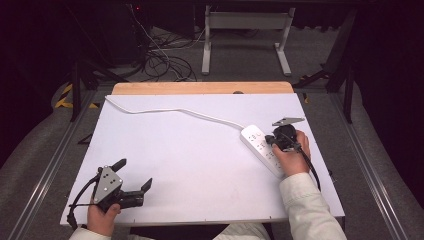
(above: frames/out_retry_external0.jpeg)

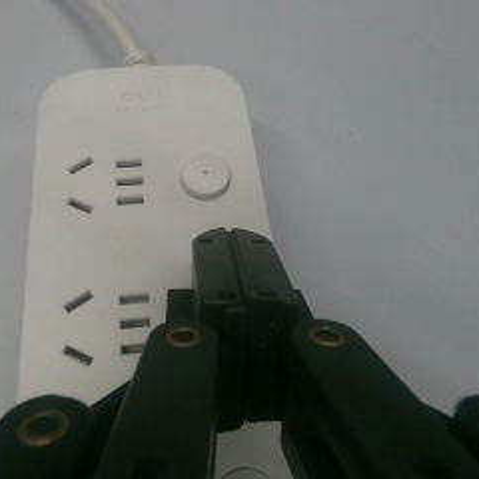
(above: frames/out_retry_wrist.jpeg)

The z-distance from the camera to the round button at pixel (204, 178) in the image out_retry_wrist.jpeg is 12 cm.
